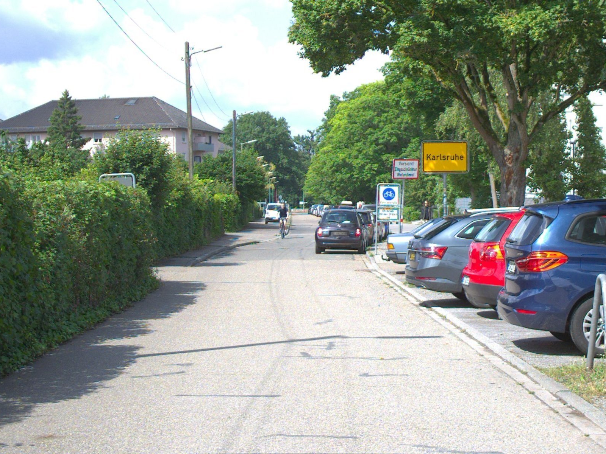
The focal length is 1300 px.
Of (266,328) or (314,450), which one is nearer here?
(314,450)

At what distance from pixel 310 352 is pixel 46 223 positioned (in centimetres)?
331

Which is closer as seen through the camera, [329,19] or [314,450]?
[314,450]

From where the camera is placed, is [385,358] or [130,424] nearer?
[130,424]

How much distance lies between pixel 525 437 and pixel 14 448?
11.1 ft

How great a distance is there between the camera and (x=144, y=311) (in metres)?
19.1

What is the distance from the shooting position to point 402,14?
27.6 m

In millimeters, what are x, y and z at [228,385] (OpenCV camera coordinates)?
(-646, 1370, 11275)

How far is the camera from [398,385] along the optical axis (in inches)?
450

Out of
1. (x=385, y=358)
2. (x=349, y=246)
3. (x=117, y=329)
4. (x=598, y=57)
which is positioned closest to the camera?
(x=385, y=358)

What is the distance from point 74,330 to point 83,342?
0.20 metres

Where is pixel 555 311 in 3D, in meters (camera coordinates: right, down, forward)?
(2.54, 0.84, 13.07)

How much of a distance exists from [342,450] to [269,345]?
21.1ft

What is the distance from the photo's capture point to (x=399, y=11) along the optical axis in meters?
24.6

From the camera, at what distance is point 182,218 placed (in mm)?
39104

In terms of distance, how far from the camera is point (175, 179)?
34312 millimetres

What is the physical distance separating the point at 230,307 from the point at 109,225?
123 inches

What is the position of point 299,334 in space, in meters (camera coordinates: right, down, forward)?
(-0.05, 1.32, 15.93)

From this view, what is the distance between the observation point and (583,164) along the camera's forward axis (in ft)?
136

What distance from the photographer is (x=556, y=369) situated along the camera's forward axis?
12539mm

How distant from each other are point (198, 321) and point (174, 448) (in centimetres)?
952

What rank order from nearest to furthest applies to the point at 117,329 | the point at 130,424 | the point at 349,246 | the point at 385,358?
the point at 130,424 < the point at 385,358 < the point at 117,329 < the point at 349,246

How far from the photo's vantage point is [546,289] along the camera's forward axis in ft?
43.0
